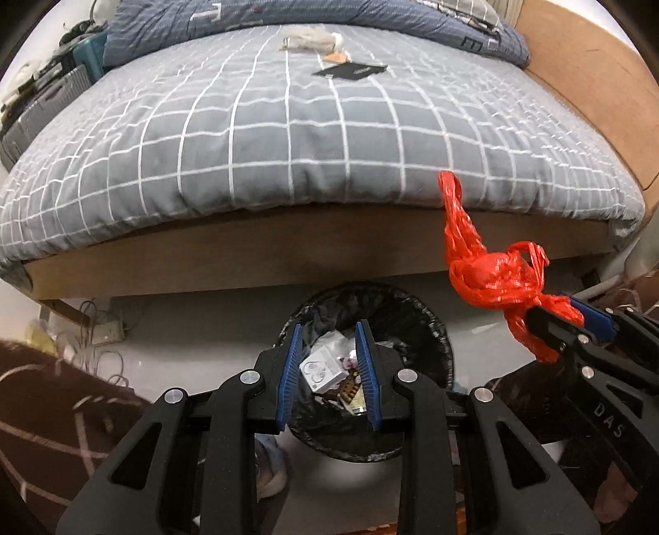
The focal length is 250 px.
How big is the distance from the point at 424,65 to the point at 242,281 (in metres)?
0.488

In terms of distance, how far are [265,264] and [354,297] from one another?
16.0cm

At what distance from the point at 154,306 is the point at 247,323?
0.311 metres

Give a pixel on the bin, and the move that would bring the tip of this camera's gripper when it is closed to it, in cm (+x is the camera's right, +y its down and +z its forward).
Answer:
[433,329], offset (17.0, 5.9, 24.2)

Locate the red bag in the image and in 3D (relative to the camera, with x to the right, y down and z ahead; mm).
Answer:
[489,275], at (96, 3, 127)

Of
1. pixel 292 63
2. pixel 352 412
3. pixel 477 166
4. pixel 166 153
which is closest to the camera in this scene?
pixel 166 153

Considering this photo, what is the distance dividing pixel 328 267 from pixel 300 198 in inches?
6.56

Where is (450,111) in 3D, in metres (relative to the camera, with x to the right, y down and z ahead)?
(0.132, -0.171, 0.208)

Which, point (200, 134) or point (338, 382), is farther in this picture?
point (338, 382)

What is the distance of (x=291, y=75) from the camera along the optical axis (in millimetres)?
237

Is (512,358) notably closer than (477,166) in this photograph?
No

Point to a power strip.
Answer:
(107, 329)

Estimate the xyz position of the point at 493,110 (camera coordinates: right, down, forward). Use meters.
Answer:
(0.230, -0.221, 0.240)

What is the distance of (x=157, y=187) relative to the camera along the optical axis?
0.597 ft

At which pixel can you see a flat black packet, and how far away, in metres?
(350, 71), 0.246 metres

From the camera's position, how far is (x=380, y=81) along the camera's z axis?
22.5 cm

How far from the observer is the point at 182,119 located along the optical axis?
7.01 inches

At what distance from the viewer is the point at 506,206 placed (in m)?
0.235

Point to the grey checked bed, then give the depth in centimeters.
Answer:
(288, 144), 18.6 centimeters

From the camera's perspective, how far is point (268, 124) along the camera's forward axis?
0.601 ft

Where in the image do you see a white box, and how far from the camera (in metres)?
[321,368], 0.458 metres

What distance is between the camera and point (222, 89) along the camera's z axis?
0.692ft

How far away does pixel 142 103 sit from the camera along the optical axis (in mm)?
204
